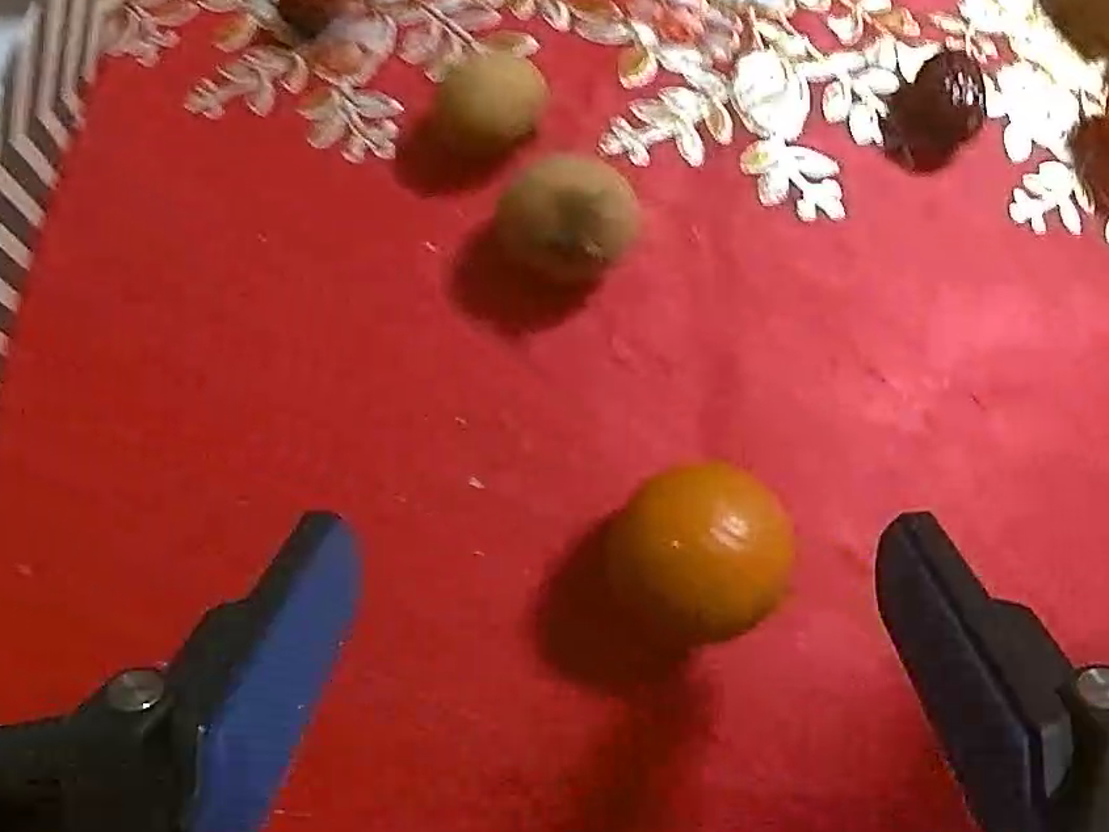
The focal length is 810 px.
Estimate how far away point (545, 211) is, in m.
0.154
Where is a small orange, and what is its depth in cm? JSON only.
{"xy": [702, 545], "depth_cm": 12.9}
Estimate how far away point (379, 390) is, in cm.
16.2
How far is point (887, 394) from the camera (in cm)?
17.3
